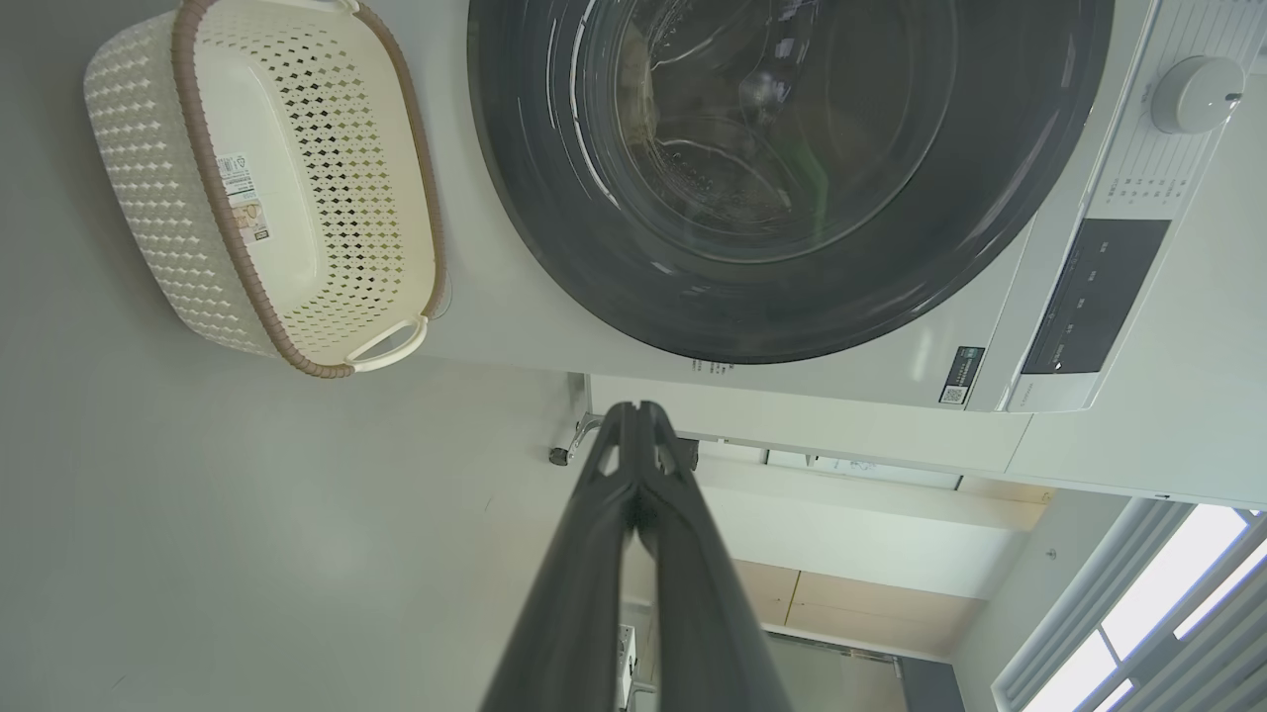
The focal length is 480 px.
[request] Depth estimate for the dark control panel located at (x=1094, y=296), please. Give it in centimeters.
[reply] 40.5 cm
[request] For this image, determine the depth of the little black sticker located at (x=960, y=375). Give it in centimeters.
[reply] 46.3 cm
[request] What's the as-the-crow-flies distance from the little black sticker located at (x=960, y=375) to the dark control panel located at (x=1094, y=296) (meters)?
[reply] 0.125 m
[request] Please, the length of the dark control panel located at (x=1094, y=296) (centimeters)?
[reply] 14.5 cm
